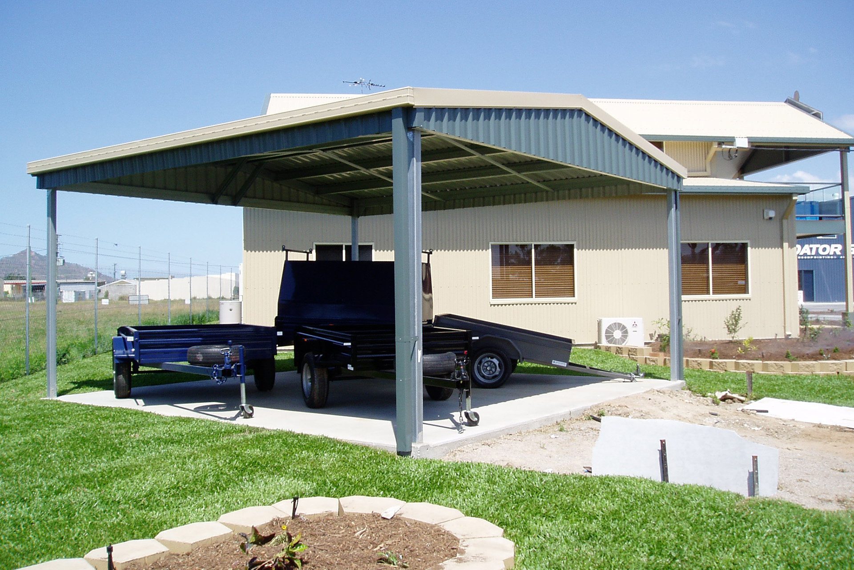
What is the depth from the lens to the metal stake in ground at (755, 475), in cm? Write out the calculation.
Opposite edges: (754, 454), (755, 496)
Real span parallel to the image plane ≈ 36.3 cm
Span in pixels = √((755 − 754)² + (496 − 454)²) = 42 px
Focal length ≈ 720 px
Distance from the camera = focal length × real span ÷ span in pixels = 720 × 36.3 ÷ 42 = 622.3 cm
